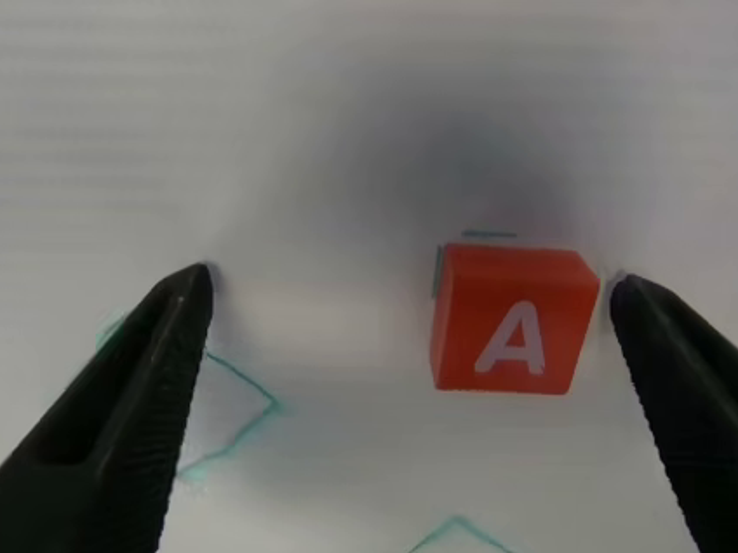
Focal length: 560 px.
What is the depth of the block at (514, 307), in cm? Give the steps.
True span ≈ 3.0 cm
Endpoints: (509, 389), (518, 249)
Span in pixels = √((518 − 509)² + (389 − 249)²) = 140 px
Distance = focal length × true span / span in pixels = 560 × 3.0 / 140 = 12.0 cm
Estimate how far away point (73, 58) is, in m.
0.10
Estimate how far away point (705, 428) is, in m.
0.09
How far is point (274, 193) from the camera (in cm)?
11.6
